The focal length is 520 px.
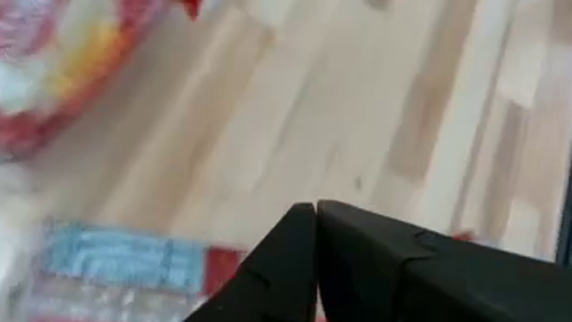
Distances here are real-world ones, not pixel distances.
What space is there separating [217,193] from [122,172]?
73 mm

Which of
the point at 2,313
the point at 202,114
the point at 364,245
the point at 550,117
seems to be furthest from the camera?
the point at 550,117

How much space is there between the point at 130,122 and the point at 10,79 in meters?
0.103

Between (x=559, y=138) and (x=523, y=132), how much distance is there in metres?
0.045

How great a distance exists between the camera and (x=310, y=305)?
6.7cm

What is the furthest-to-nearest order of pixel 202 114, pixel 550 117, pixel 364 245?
pixel 550 117
pixel 202 114
pixel 364 245

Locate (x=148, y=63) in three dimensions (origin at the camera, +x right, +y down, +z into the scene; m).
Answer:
(-0.114, -0.081, 0.421)

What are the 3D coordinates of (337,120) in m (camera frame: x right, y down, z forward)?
(0.044, -0.036, 0.459)

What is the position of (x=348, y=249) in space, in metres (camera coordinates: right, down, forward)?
(0.010, 0.014, 0.086)

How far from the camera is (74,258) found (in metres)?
0.353

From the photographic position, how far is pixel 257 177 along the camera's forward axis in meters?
0.418

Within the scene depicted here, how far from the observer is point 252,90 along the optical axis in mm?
442

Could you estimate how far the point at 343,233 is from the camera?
0.086 metres

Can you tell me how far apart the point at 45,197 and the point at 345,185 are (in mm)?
233

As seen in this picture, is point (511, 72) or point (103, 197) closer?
point (103, 197)

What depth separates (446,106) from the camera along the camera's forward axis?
0.503m

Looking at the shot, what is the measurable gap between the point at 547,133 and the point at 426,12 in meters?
0.173

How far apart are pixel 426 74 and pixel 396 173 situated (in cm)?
11.5

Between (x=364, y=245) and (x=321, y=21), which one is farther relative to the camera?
(x=321, y=21)

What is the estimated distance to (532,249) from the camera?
1.572 ft

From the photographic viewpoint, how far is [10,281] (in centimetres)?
33.6

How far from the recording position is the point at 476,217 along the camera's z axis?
18.59 inches

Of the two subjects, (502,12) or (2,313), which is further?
(502,12)
